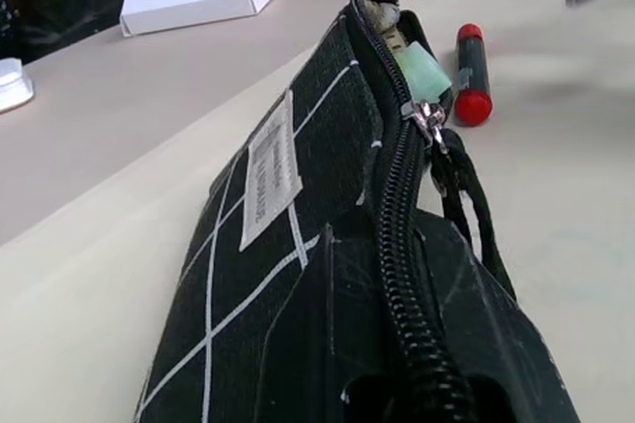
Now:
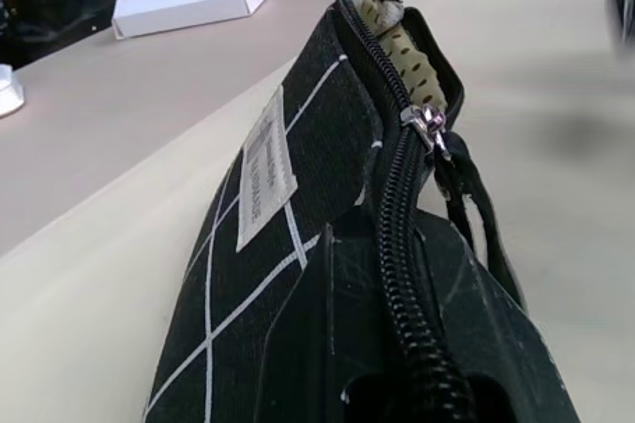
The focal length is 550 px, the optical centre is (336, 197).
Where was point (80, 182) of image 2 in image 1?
[89, 171]
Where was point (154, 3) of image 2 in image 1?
[161, 1]
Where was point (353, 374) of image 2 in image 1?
on the gripper
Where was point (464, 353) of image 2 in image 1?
on the gripper
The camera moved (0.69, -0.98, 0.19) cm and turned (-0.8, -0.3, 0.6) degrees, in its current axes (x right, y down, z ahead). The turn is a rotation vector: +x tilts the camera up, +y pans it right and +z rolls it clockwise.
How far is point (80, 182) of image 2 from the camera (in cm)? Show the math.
Same point in image 1: (89, 171)
Lens distortion: small
Without the rotation = (89, 171) rotated by (0.8, 0.3, -0.6) degrees = (92, 166)
Shift in y = 166 - 182 = -16 px
Pixels from centre = 166 - 197 = -31 px
Depth = (focal length * move down - pixels from centre * move ahead) / shift = (550 * (-0.98) - (-31) * 0.19) / (-16) = (-539 - (-5.89)) / (-16) = -533.11 / (-16) = 33.3 cm
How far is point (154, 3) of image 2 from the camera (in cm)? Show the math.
Same point in image 1: (161, 1)
Lens distortion: small
Without the rotation = (161, 1) rotated by (0.8, 0.3, -0.6) degrees = (161, -6)
Shift in y = -6 - 3 = -9 px, too small to triangulate
Depth ≈ 60.8 cm
